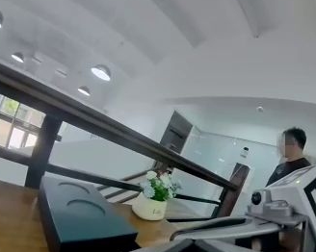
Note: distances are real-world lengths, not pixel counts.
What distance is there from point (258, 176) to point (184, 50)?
11.417 ft

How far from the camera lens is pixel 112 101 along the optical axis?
5434mm

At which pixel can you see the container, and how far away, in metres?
(75, 212), 0.229 metres

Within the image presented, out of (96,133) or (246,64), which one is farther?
(246,64)

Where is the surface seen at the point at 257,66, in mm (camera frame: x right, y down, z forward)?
(1387, -965, 1872)

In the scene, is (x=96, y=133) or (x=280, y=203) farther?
(x=96, y=133)

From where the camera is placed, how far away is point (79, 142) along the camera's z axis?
1.87 metres

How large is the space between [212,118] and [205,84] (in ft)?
5.57

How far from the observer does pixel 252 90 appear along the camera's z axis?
1.78 metres

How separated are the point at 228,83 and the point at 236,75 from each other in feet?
0.56

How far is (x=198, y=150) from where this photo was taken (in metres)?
4.11

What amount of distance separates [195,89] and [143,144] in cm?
225.8

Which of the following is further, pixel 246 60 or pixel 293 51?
pixel 246 60

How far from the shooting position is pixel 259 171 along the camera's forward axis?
8.799ft

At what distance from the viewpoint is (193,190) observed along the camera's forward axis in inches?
131.48

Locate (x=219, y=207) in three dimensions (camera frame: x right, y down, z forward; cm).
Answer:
(56.3, 74.6, 112.4)

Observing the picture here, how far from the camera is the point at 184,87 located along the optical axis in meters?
2.88

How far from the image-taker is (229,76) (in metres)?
2.18
